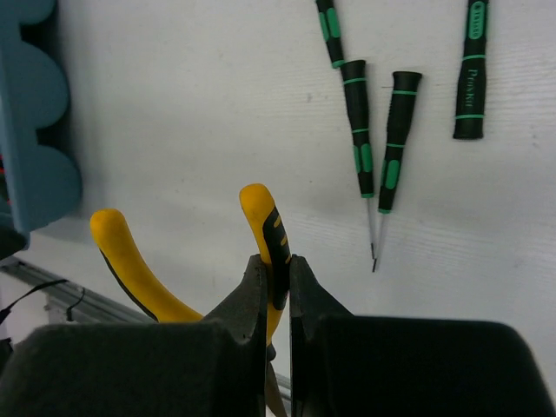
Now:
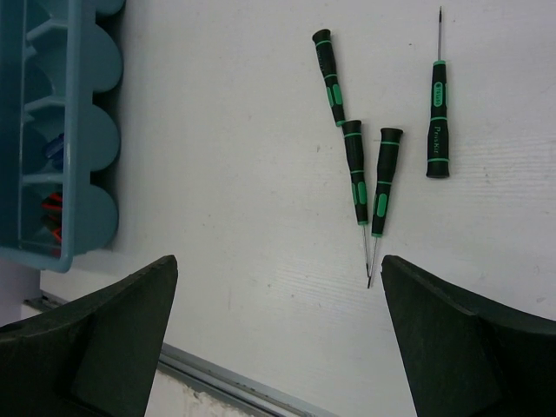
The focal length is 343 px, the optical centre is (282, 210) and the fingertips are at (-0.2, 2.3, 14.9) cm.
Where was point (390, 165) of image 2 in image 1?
[404, 123]
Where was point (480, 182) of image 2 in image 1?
[525, 145]
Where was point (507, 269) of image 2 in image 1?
[551, 257]
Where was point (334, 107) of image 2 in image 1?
[330, 41]
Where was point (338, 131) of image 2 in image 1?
[335, 75]
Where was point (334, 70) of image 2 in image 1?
out of view
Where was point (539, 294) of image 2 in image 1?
out of view
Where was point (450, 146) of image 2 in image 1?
[486, 96]
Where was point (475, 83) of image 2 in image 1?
[532, 1]
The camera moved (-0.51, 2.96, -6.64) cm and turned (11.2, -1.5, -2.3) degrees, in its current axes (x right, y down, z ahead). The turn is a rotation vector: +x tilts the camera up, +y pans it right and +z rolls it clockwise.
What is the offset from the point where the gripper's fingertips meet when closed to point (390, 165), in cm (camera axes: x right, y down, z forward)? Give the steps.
Same point in image 1: (404, 123)
Lens distortion: small
With the camera's turn undone = (404, 123) rotated by (-11.2, 1.5, 2.3) degrees = (413, 196)
Shift in y = 196 - 165 = 31 px
Pixels from centre = 196 - 210 = -14 px
Depth = (focal length · move down - pixels from centre · move ahead) / shift = (343 · 2.96 - (-14) · (-6.64)) / 31 = (1015.28 - 92.96) / 31 = 922.32 / 31 = 29.8 cm
Right of the camera = (x - centre x) · depth / focal length = (390 - 282) · 29.8 / 343 = 9.4 cm
Down from the camera = (y - centre y) · depth / focal length = (165 - 210) · 29.8 / 343 = -3.9 cm
Offset = (right, down, depth) - fingertips = (9.4, -3.9, 29.8) - (-0.2, 2.3, 14.9) = (9.6, -6.2, 14.9) cm
Between the fingers? no
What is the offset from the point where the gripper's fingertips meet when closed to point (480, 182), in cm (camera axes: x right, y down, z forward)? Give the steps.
Same point in image 1: (525, 145)
Lens distortion: small
With the camera's turn undone = (525, 145) rotated by (-11.2, 1.5, 2.3) degrees = (536, 222)
Shift in x = 536 - 480 = 56 px
Pixels from centre = 536 - 282 = 254 px
Depth = (focal length · move right - pixels from centre · move ahead) / shift = (343 · (-0.51) - 254 · (-6.64)) / 56 = (-174.93 - (-1686.56)) / 56 = 1511.63 / 56 = 27.0 cm
Right of the camera ≈ 15.8 cm
Down from the camera ≈ -2.3 cm
Offset = (right, down, depth) - fingertips = (15.8, -2.3, 27.0) - (-0.2, 2.3, 14.9) = (16.0, -4.6, 12.1) cm
Between the fingers? no
